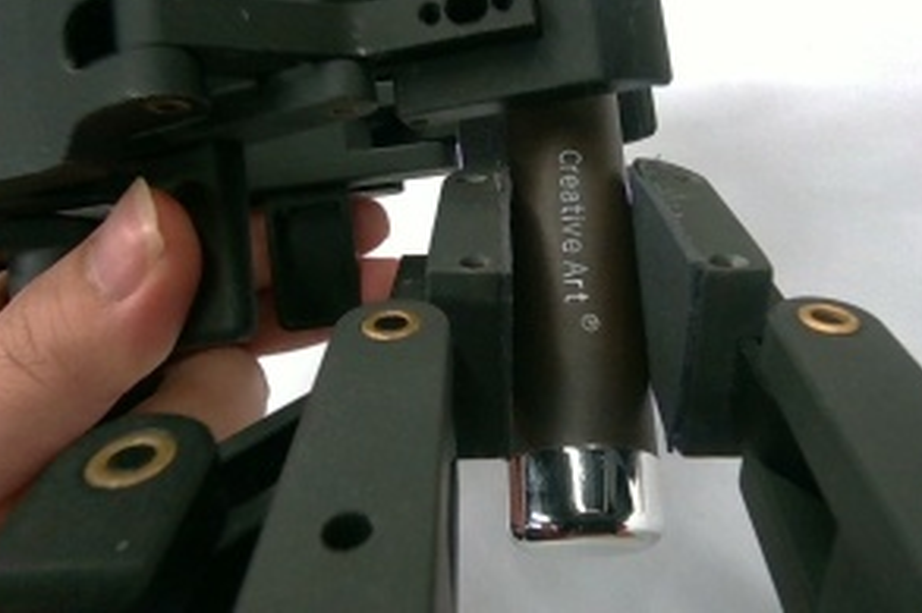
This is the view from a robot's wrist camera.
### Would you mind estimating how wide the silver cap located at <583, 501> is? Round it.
1 centimeter.

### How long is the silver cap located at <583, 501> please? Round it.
2 centimeters.

